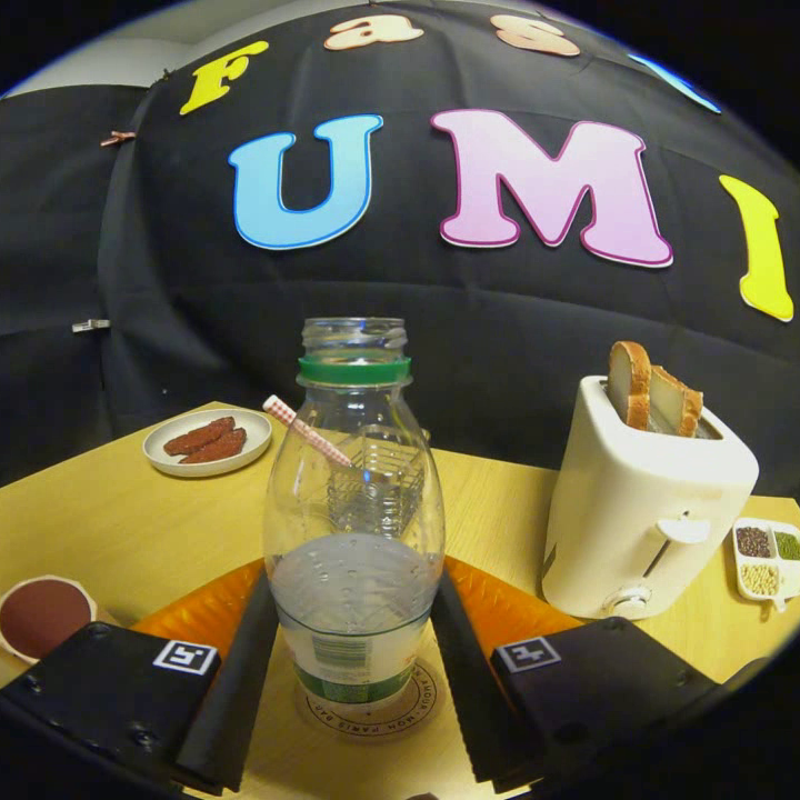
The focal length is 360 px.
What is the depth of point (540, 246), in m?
0.404
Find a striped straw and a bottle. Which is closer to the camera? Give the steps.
Striped straw: pixel (276, 407), depth ≈ 25.4 cm
Bottle: pixel (355, 526), depth ≈ 9.4 cm
Compare the depths: 9.4 < 25.4
Answer: bottle
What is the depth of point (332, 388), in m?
0.094
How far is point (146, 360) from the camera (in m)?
0.844
